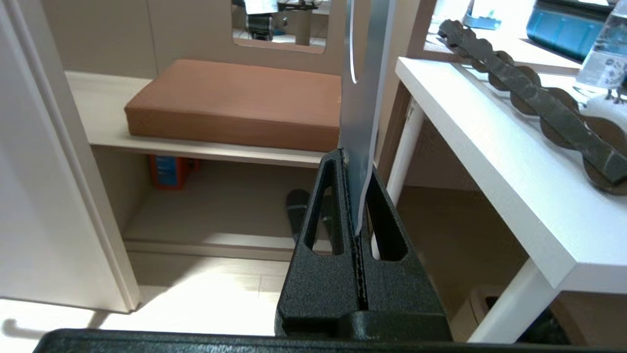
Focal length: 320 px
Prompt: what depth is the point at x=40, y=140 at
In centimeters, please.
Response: 55.9 cm

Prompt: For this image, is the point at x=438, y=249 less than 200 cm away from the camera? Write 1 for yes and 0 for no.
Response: 1

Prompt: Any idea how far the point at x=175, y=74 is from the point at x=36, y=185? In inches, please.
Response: 20.2 in

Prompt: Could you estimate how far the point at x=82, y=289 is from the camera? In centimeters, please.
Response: 81.3 cm

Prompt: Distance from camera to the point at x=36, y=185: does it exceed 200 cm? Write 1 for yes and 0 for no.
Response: 0

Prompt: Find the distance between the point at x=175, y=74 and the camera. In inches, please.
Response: 38.8 in

